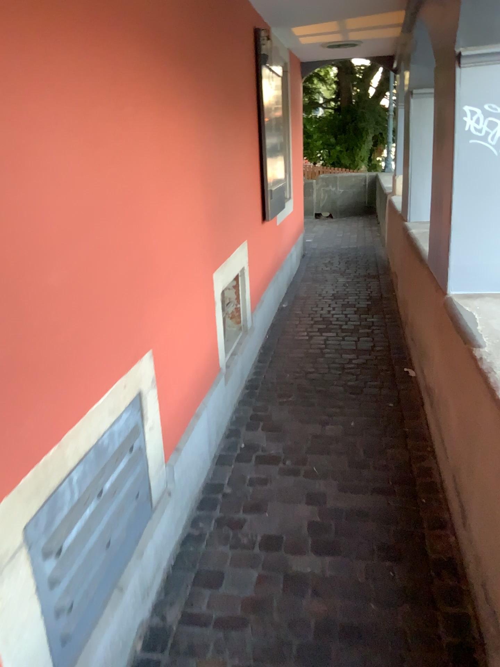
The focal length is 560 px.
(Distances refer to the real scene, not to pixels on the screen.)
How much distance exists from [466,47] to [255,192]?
2.06 metres

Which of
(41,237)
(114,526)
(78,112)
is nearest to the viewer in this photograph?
(41,237)

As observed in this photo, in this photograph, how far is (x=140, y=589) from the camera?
1633 millimetres

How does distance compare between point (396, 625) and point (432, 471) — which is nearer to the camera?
point (396, 625)

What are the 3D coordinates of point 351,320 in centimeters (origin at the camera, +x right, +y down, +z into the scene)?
(80, -4, 436)

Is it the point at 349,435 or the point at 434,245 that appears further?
the point at 349,435

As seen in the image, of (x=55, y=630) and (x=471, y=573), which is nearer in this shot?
(x=55, y=630)

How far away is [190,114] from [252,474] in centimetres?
155

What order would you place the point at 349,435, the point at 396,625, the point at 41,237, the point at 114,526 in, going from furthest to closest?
1. the point at 349,435
2. the point at 396,625
3. the point at 114,526
4. the point at 41,237

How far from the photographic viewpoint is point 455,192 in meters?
2.19

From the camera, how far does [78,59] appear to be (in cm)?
133

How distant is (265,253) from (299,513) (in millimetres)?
2593

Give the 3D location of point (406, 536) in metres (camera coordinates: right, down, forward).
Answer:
(0.57, 0.76, 2.01)

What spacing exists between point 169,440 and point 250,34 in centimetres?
275

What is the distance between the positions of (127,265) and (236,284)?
66.3 inches

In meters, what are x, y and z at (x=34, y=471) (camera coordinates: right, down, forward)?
(-0.44, 0.30, 1.14)

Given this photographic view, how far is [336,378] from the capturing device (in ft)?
11.1

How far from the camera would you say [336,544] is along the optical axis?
1977 millimetres

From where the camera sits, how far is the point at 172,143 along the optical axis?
2072mm

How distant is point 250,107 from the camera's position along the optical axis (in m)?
3.65

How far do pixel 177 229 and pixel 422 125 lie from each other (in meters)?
2.70

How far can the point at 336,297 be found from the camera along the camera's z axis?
500 cm

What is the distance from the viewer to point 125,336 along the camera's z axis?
162 cm
